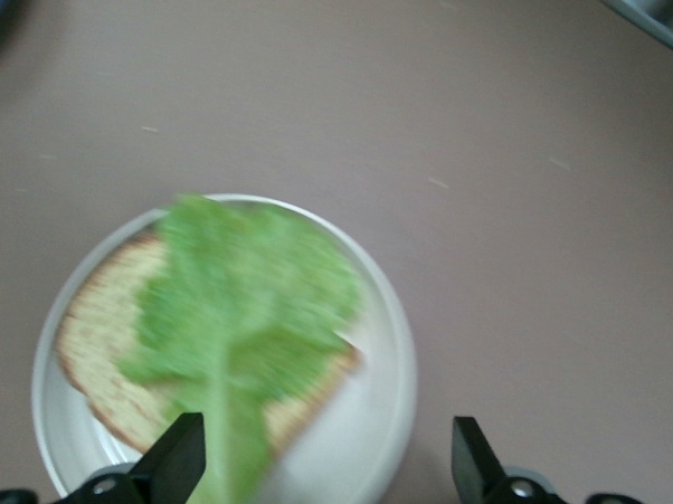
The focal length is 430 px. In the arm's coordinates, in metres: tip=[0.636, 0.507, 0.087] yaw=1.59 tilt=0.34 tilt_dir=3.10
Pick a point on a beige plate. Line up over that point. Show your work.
Beige plate: pixel (369, 435)
Spot straight below the gripper: (338, 406)
Offset right in the image ≈ 0.018 m
Offset up in the image ≈ -0.015 m
Image right, in the arm's axes = (cos(yaw), sin(yaw)) = (cos(1.59), sin(1.59)) = (-0.019, 1.000)
Image up, in the arm's axes = (-sin(yaw), cos(yaw)) = (-1.000, -0.019)
Move = offset right × image right + offset up × image up = 0.018 × (-0.019, 1.000) + (-0.015) × (-1.000, -0.019) = (0.015, 0.018) m
Target = tip + move = (0.636, 0.507) + (0.015, 0.018) = (0.651, 0.525) m
Distance to move = √(0.015² + 0.018²) = 0.023 m
Lined up to begin with (within 0.02 m)? 0.023 ≥ 0.02, so no
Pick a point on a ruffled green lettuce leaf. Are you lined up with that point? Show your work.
Ruffled green lettuce leaf: pixel (252, 302)
Spot straight below the gripper: (338, 406)
Offset right in the image ≈ -0.042 m
Offset up in the image ≈ 0.055 m
Image right, in the arm's axes = (cos(yaw), sin(yaw)) = (cos(1.59), sin(1.59)) = (-0.019, 1.000)
Image up, in the arm's axes = (-sin(yaw), cos(yaw)) = (-1.000, -0.019)
Move = offset right × image right + offset up × image up = -0.042 × (-0.019, 1.000) + 0.055 × (-1.000, -0.019) = (-0.054, -0.043) m
Target = tip + move = (0.636, 0.507) + (-0.054, -0.043) = (0.582, 0.464) m
Distance to move = √((-0.054)² + (-0.043)²) = 0.069 m
Lined up (within 0.02 m)? 0.069 ≥ 0.02, so no
